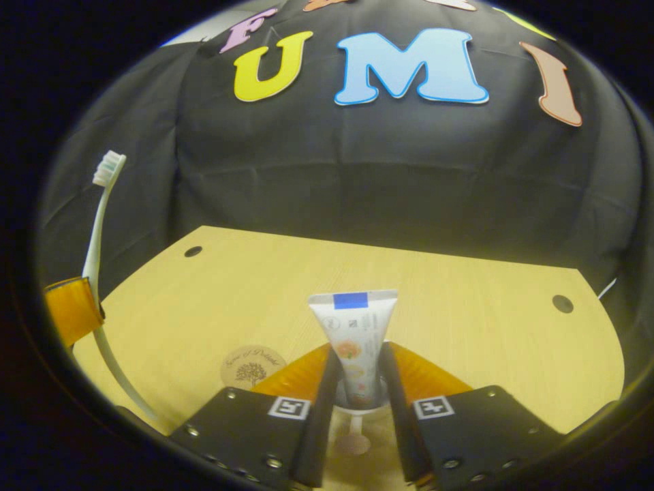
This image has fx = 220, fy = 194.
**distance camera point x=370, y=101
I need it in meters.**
It's 0.386 m away.

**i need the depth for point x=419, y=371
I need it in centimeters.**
Depth: 9.1 cm.

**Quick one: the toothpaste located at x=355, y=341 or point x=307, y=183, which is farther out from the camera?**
It would be point x=307, y=183.

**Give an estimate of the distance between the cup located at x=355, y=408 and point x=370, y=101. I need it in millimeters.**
I'd say 572 mm.

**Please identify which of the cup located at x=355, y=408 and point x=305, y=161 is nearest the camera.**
Closer: the cup located at x=355, y=408

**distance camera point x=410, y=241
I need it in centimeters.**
Roughly 48.7 cm from the viewpoint.

